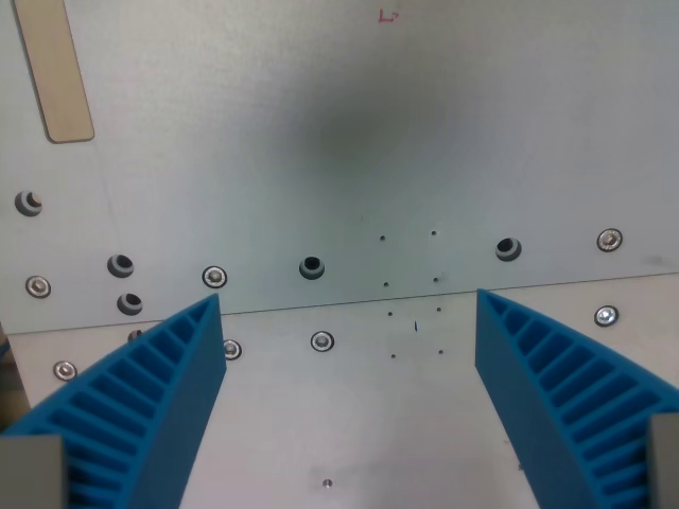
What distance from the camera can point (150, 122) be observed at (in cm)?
30.8

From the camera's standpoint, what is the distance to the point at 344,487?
1.311ft

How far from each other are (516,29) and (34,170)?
238mm

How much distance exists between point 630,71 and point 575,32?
0.110 ft

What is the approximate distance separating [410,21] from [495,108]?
0.058 m

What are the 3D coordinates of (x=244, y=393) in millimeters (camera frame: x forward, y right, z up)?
(372, -57, -77)

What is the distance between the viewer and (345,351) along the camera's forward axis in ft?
1.192

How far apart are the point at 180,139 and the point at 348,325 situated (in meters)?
0.133

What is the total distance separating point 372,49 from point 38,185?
0.175 m

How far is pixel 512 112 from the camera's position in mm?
309

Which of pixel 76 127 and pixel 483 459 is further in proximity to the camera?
pixel 483 459

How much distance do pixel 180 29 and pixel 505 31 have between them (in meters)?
0.147

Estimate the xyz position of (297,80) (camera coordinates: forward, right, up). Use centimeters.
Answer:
(30.1, -2.1, 8.5)

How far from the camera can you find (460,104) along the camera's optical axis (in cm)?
30.7

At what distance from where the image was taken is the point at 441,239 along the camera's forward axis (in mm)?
336

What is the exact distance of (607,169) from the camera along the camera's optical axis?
32.2 centimetres

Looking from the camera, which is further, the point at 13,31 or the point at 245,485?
the point at 245,485

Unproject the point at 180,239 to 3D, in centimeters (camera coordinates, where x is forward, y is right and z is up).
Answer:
(33.2, -8.4, 1.1)

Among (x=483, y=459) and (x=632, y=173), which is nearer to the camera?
(x=632, y=173)

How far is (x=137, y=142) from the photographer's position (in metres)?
0.312

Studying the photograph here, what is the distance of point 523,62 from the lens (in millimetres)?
300
